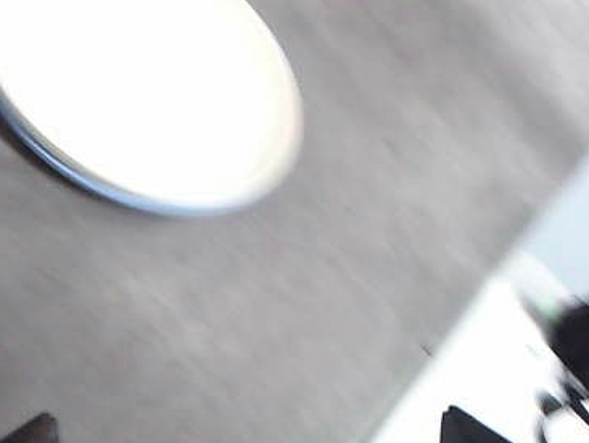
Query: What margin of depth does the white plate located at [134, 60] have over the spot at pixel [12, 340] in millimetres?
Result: 117mm
